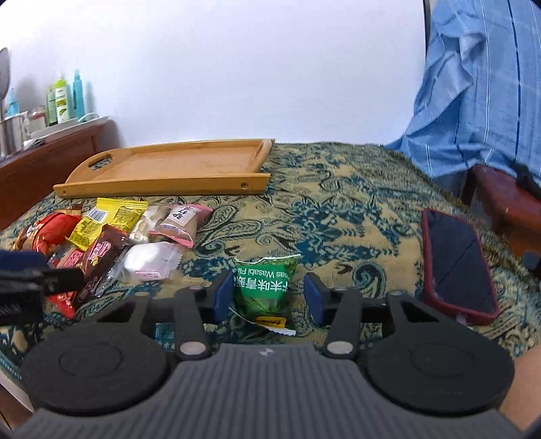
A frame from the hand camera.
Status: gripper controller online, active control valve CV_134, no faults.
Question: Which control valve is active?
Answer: The active control valve is CV_134.

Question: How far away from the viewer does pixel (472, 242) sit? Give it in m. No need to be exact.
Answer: 0.21 metres

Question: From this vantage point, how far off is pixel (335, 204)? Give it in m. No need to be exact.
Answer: 0.30 metres

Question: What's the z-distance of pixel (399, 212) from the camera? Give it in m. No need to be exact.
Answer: 0.28 metres

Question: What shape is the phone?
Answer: A rectangle with rounded corners

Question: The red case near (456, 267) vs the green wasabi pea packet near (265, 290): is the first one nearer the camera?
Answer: no

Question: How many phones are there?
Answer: One

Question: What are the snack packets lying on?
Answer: A dark, speckled stone-look countertop

